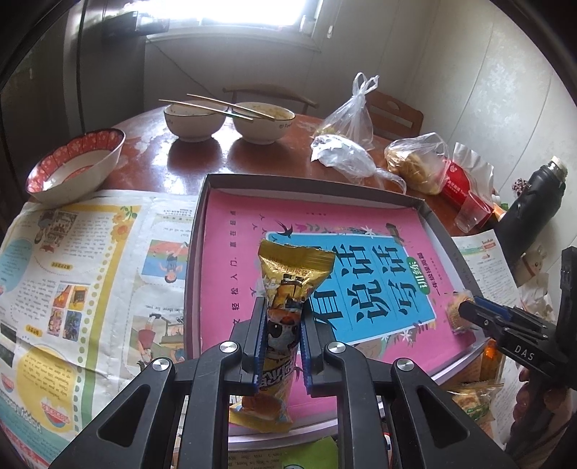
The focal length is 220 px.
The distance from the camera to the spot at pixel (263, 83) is 934 mm.
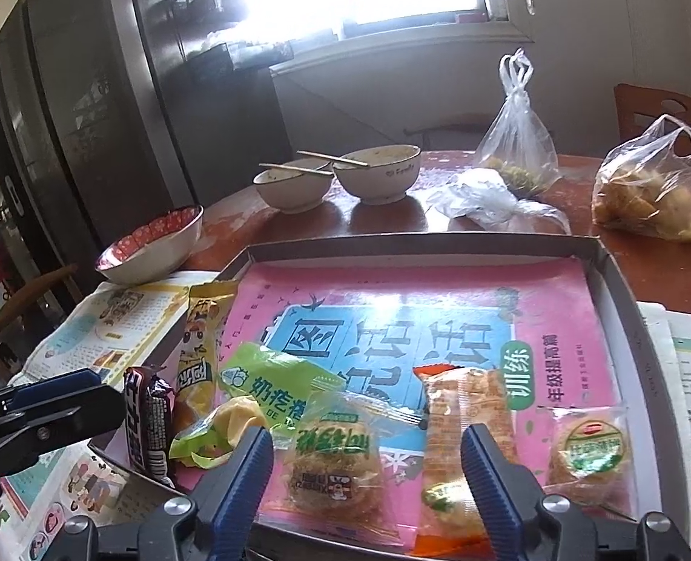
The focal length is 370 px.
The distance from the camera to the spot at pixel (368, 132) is 1275 mm.
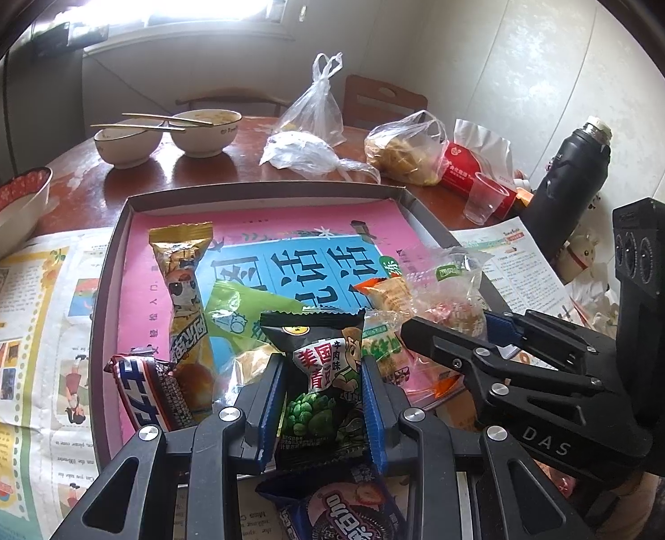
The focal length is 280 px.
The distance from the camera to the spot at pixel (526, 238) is 387 mm.
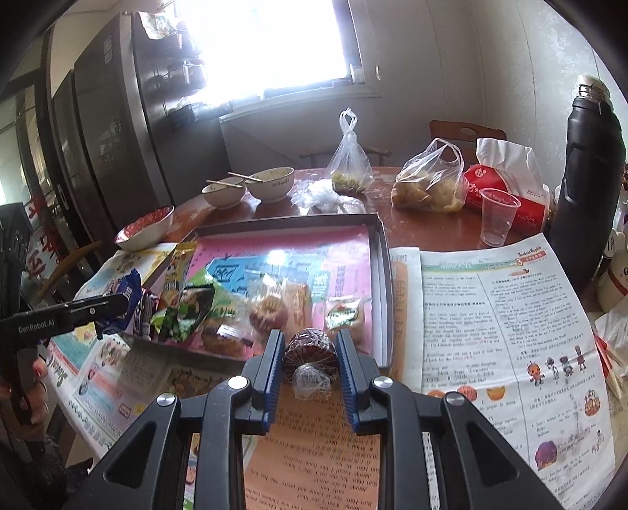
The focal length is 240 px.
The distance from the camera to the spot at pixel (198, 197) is 690 mm.
